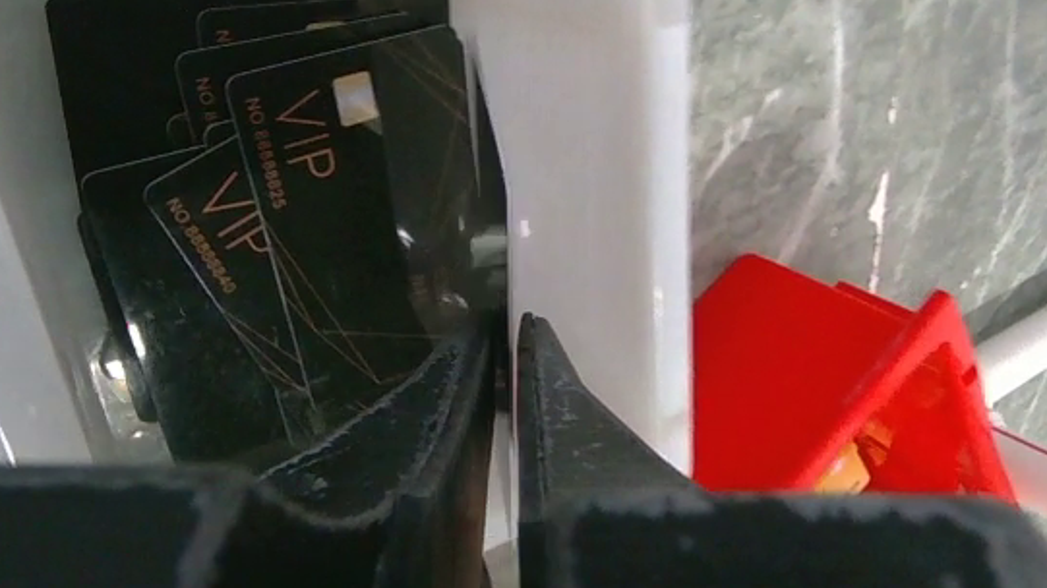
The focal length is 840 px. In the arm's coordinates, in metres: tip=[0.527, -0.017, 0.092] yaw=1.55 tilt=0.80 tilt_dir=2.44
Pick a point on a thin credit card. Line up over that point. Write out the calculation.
Thin credit card: at (233, 24)
Spot straight below the gripper: (374, 241)
Offset right in the image ≈ -0.028 m
Offset up in the image ≈ 0.051 m
Image right, in the arm's axes = (cos(yaw), sin(yaw)) = (cos(1.55), sin(1.55)) = (0.021, 1.000)
Image up, in the arm's axes = (-sin(yaw), cos(yaw)) = (-1.000, 0.021)
Move = offset right · image right + offset up · image up = -0.028 · (0.021, 1.000) + 0.051 · (-1.000, 0.021) = (-0.052, -0.027) m
New position = tip + move = (0.527, -0.017) + (-0.052, -0.027) = (0.475, -0.044) m
Distance to move = √((-0.052)² + (-0.027)²) = 0.059 m
Lined up before the move (within 0.02 m)? 0.059 ≥ 0.02, so no
